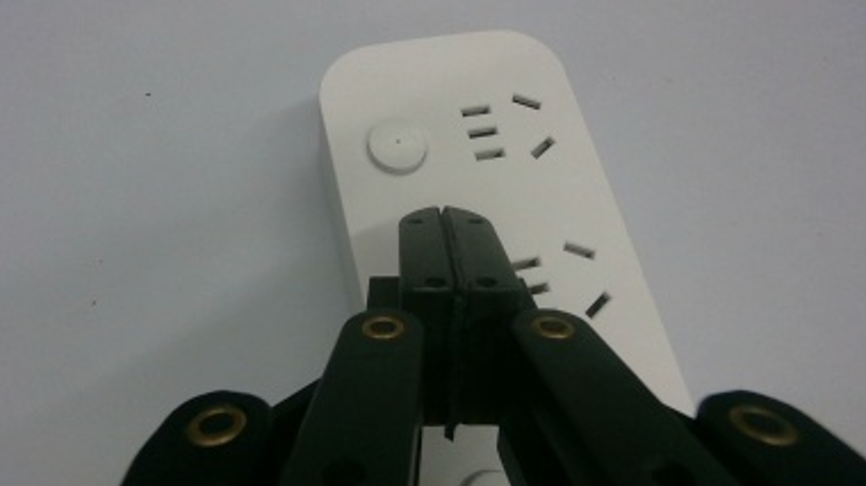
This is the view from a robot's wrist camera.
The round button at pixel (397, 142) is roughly 1.4cm across.
